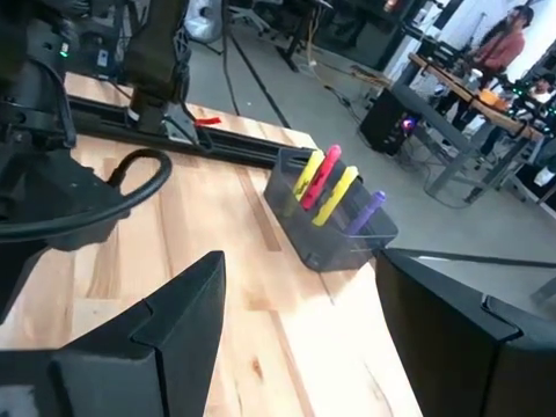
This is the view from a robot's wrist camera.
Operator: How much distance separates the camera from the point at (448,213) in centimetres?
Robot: Roughly 324.9 cm from the viewpoint.
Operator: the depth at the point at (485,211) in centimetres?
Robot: 370.8 cm.
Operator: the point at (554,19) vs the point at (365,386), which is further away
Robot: Probably the point at (554,19).
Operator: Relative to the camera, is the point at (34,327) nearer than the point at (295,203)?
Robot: yes
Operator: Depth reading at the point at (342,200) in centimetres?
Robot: Looks like 61.2 cm.
